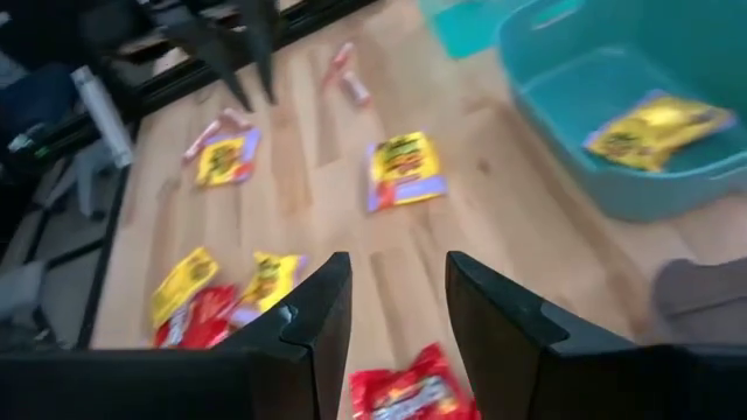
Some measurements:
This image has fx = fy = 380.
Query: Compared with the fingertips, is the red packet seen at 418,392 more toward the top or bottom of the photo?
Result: bottom
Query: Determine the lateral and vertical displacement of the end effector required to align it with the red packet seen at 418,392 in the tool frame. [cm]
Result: right by 2.1, down by 14.7
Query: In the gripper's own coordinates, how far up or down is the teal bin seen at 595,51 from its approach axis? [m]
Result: up by 0.070
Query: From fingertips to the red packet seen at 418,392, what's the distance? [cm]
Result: 17.7
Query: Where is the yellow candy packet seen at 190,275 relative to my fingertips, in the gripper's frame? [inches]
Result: left by 7.6, down by 5.6, forward by 9.3
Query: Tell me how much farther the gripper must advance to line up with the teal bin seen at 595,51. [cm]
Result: 29.7
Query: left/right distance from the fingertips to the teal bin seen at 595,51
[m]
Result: right by 0.205
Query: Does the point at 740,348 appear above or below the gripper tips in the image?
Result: below
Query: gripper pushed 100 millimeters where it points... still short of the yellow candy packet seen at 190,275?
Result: yes
